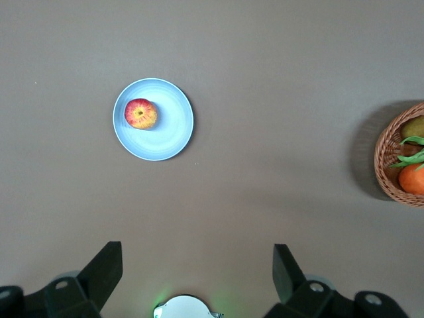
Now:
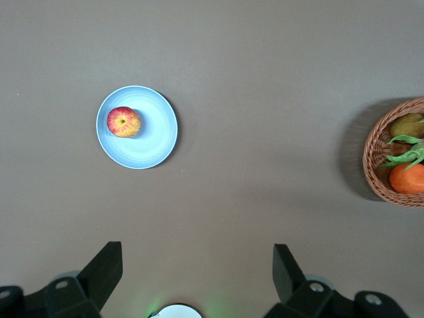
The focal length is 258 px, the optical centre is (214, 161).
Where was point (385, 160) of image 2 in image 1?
[396, 160]
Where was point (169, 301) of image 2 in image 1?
[177, 292]
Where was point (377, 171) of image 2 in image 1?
[386, 171]
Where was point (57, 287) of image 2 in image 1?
on the gripper
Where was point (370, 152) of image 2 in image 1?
[382, 151]
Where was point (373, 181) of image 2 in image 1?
[383, 180]
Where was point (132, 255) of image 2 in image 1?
[142, 246]
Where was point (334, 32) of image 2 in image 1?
[351, 33]
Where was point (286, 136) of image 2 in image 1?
[299, 133]
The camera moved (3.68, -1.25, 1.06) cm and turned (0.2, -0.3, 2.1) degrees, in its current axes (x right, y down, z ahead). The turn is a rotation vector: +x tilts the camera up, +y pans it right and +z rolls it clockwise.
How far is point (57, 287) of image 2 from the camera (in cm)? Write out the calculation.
In image 1: it moves with the camera, so can't triangulate
Estimated depth ≈ 10.2 cm
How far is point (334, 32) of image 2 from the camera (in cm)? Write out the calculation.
In image 1: (351, 33)
Lens distortion: small
Without the rotation = (351, 33) rotated by (-0.2, 0.3, -2.1) degrees = (348, 29)
Parallax in x = 348 - 334 = 14 px
Pixels from centre = 348 - 214 = 134 px
Depth = (focal length × move right - pixels from centre × move ahead) / parallax = (258 × 3.68 - 134 × 1.06) / 14 = (949.44 - 142.04) / 14 = 807.4 / 14 = 57.7 cm
